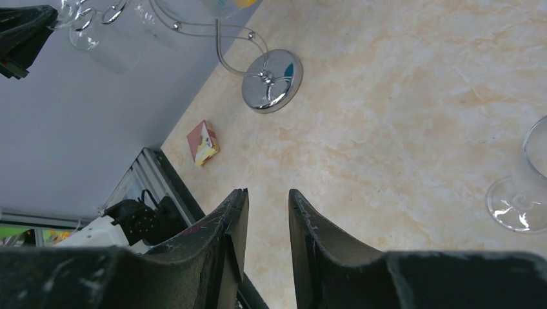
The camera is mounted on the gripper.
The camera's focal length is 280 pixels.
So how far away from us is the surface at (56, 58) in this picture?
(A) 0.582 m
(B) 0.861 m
A
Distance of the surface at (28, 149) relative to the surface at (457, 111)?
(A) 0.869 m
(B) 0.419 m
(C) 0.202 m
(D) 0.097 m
A
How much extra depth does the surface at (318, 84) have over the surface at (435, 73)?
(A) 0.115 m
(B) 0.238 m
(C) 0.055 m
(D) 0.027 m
A
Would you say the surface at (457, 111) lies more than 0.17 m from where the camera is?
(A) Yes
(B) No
A
